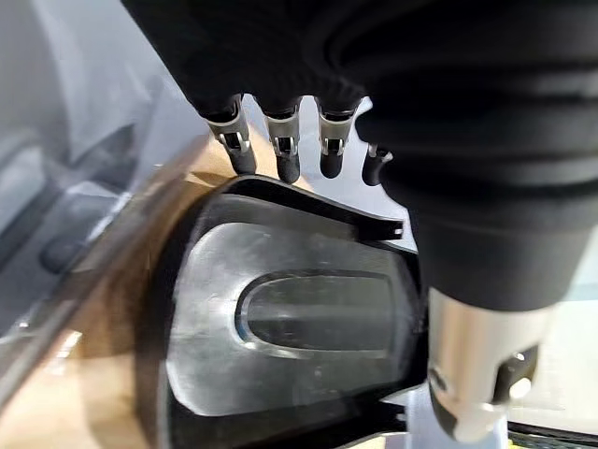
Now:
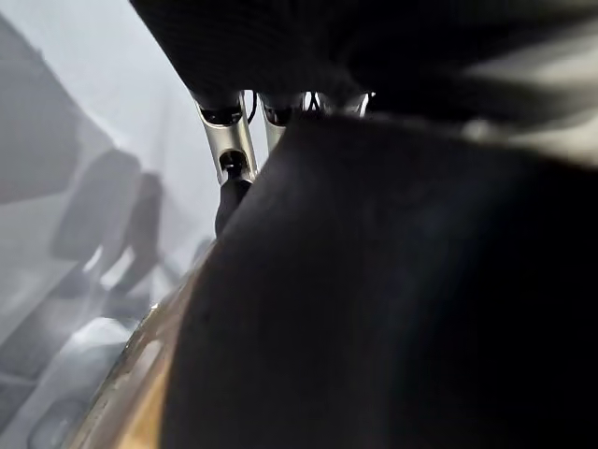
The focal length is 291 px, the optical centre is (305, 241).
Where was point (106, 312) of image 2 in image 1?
[90, 177]
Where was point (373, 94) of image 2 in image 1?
on the gripper
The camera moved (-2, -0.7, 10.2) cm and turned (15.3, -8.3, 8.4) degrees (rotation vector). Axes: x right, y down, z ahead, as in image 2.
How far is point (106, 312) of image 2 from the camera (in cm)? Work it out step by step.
Same point in image 1: (90, 177)
Lens distortion: small
Without the rotation = (90, 177) rotated by (-15.3, 8.3, -8.4) degrees = (150, 284)
Shift in x = 150 - 106 = 44 px
Pixels from centre = 150 - 305 = -155 px
Depth = (focal length * move right - pixels from centre * move ahead) / shift = (291 * (-2) - (-155) * 10.2) / 44 = (-582 - (-1581)) / 44 = 999 / 44 = 22.7 cm
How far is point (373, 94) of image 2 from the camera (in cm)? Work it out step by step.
Same point in image 1: it moves with the camera, so can't triangulate
Estimated depth ~ 5.8 cm
